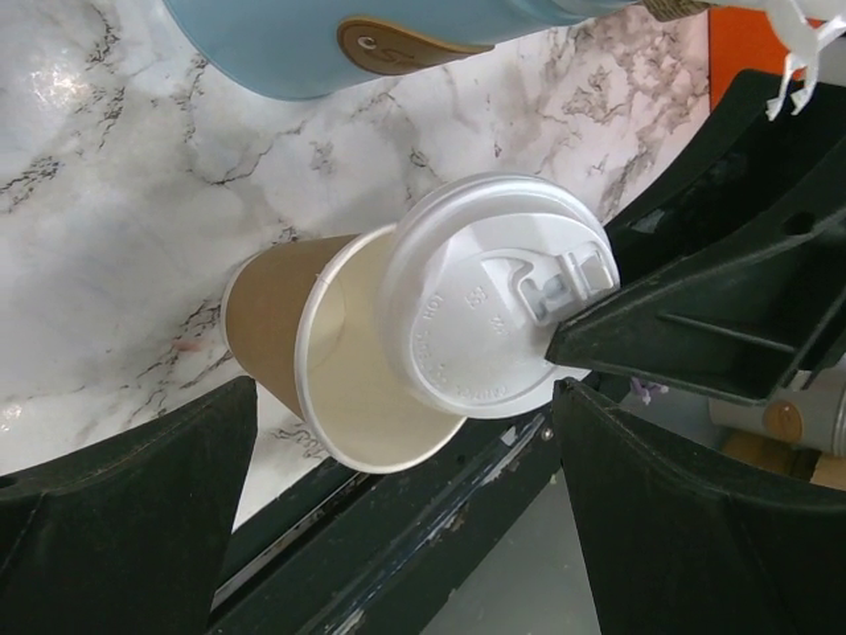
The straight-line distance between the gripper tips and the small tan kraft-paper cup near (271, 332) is 54 mm.
